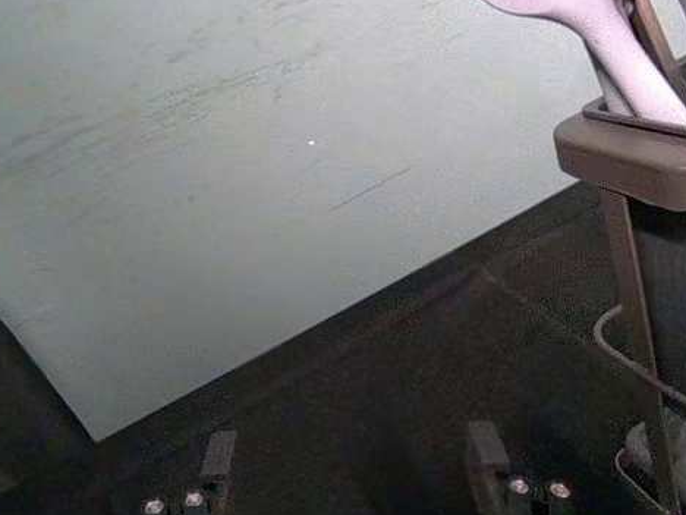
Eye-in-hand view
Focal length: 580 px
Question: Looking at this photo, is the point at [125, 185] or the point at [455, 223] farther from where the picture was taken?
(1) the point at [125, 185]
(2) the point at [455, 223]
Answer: (2)

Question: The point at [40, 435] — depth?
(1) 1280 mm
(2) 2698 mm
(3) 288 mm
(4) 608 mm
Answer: (4)

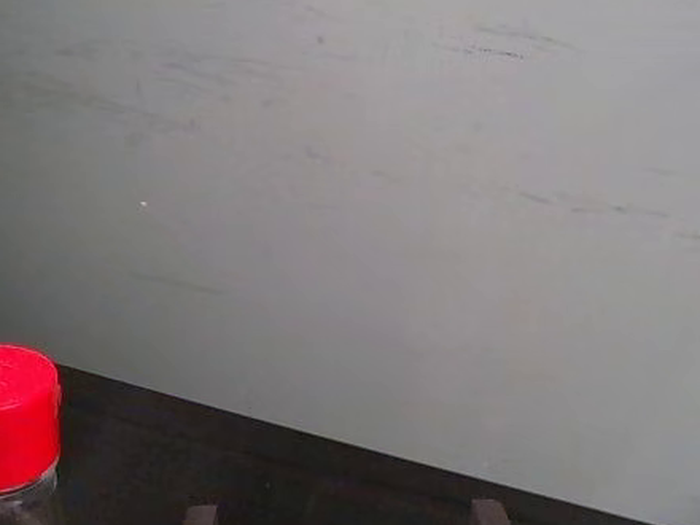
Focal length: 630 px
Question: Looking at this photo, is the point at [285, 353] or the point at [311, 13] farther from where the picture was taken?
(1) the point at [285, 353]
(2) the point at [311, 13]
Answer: (1)

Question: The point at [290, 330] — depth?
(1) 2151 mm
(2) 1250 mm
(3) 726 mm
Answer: (3)

